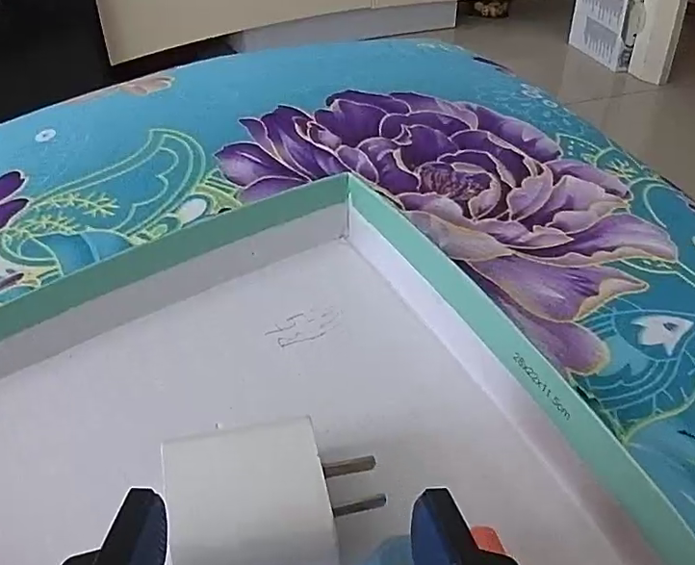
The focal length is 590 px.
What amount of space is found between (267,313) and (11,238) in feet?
0.465

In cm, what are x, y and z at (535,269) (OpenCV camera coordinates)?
(7.8, -0.7, 23.6)

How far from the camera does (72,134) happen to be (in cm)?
31.2

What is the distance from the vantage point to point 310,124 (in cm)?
31.1

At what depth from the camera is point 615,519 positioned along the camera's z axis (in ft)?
0.492

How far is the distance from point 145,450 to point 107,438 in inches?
0.61

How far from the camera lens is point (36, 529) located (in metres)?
0.154

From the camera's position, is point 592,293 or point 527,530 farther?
point 592,293

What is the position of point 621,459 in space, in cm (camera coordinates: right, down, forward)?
(7.7, 4.6, 14.5)

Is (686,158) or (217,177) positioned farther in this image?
(686,158)

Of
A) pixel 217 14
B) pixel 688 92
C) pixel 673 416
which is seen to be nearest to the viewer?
pixel 673 416

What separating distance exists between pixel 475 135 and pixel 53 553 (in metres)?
0.278

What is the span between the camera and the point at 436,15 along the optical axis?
5.020 feet

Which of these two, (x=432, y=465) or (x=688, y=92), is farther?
(x=688, y=92)

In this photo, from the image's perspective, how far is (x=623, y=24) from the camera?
1385 mm

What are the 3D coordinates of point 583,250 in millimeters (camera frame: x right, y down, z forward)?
(103, -16, 244)

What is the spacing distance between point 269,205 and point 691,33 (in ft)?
7.938

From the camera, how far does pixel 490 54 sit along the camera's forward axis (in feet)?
4.881

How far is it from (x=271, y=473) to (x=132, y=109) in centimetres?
26.4

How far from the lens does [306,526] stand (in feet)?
0.441

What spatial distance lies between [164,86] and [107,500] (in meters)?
0.269

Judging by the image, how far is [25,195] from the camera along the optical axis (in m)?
0.275

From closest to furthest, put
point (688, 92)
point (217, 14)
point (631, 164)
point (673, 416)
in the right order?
point (673, 416) < point (631, 164) < point (217, 14) < point (688, 92)
